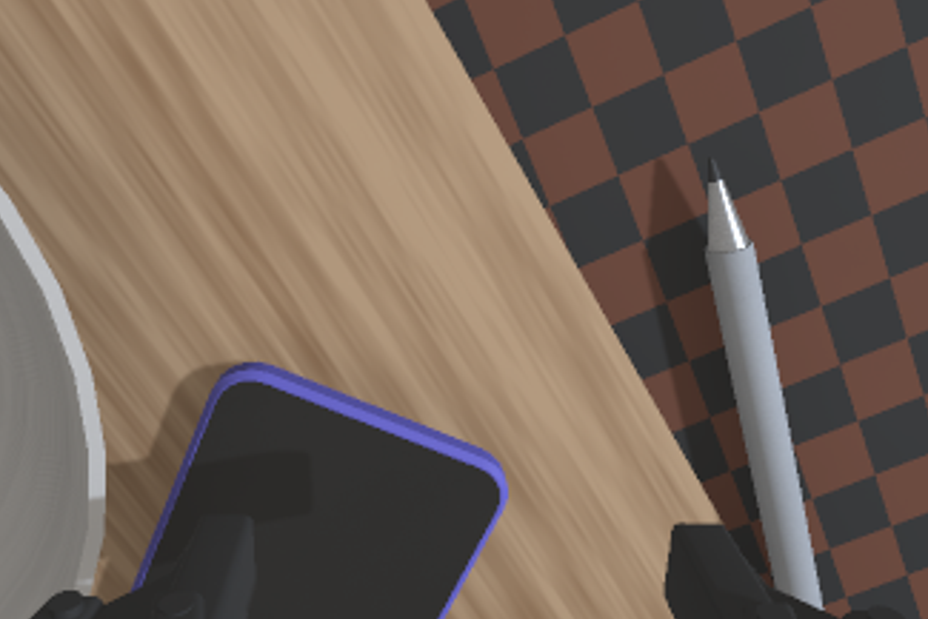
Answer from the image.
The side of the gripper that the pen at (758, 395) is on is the right.
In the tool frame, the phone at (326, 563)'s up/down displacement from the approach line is 3.8 centimeters down.
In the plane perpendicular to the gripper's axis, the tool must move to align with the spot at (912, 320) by 10.7 centimeters to the right and 2.0 centimeters up.
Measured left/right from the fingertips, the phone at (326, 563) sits 2.8 centimeters to the left.
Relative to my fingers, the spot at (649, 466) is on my right.
